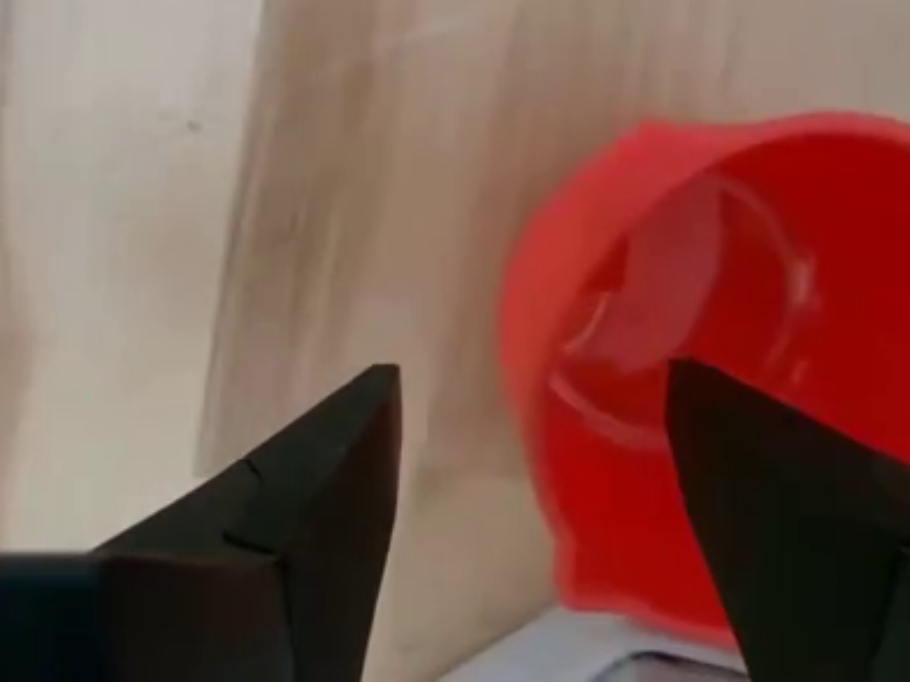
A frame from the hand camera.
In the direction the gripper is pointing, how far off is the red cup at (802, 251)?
About 0.045 m
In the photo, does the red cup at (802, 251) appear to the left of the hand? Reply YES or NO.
NO
